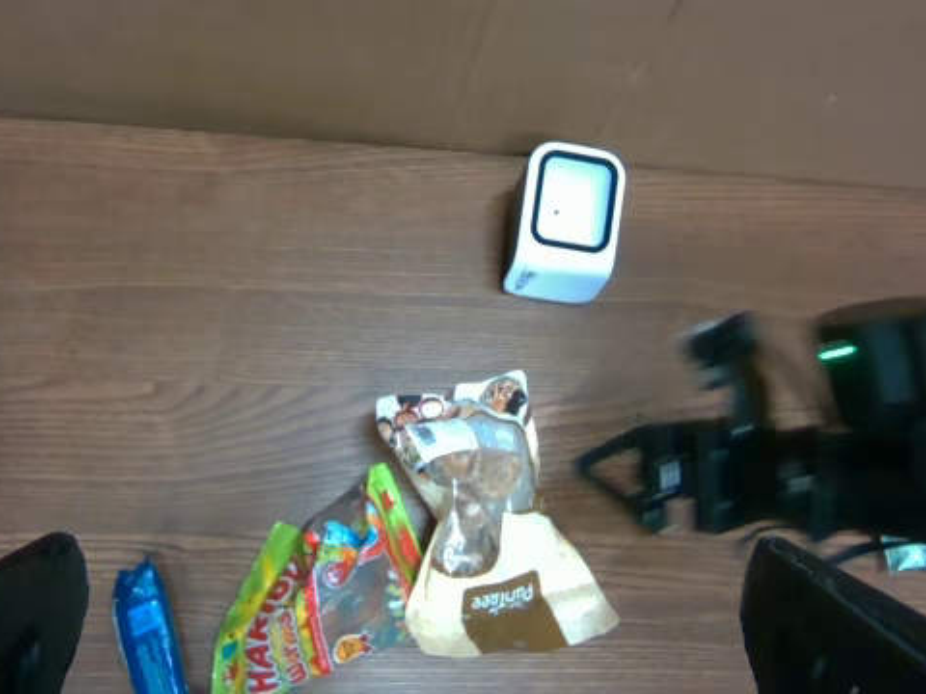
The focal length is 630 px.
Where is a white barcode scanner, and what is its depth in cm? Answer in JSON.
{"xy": [570, 189], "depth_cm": 55.0}
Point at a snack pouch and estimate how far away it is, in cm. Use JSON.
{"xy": [317, 613], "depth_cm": 44.2}
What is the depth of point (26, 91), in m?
0.567
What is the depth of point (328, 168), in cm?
61.4
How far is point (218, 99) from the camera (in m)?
0.582
